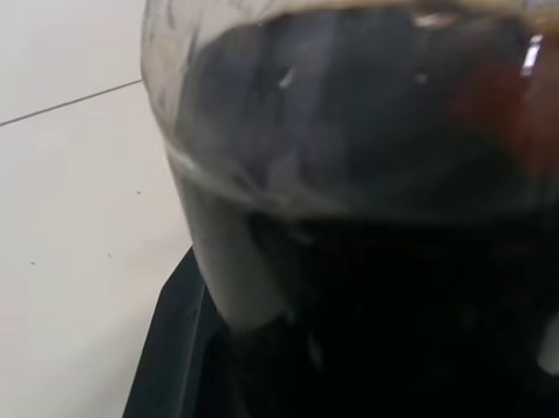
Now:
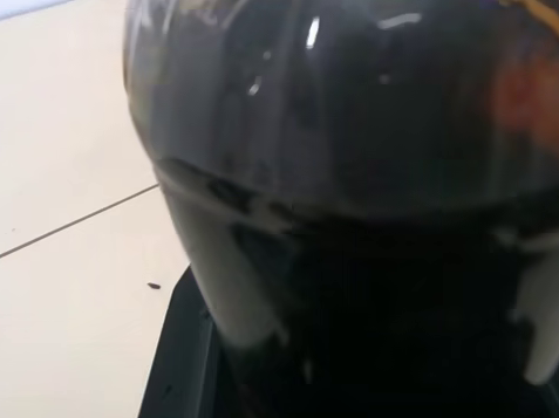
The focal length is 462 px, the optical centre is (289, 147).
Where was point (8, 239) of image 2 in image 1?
out of view
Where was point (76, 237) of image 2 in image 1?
out of view
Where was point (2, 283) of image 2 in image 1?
out of view
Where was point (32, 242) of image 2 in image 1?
out of view
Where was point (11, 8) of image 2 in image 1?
out of view
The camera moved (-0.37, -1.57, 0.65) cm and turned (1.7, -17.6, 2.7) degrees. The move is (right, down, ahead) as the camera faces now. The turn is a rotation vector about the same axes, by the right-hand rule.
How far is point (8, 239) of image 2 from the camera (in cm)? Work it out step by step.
Match in image 1: out of view, so can't triangulate
Depth by eye ≈ 21.6 cm
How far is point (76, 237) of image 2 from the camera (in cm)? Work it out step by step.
Match in image 1: out of view, so can't triangulate
Depth by eye ≈ 21.6 cm
